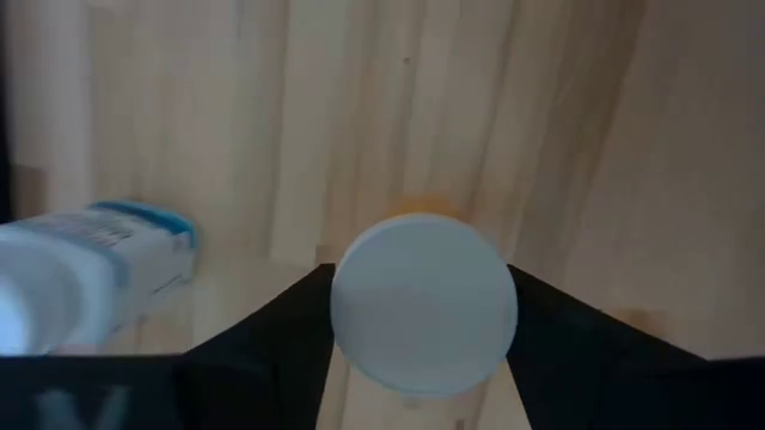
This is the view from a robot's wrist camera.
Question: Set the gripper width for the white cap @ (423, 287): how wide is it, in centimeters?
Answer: Close to 4.2cm.

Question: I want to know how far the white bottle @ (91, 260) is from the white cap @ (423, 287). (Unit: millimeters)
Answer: Roughly 121mm in a straight line.

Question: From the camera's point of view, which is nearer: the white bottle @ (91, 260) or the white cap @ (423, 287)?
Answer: The white cap is in front.

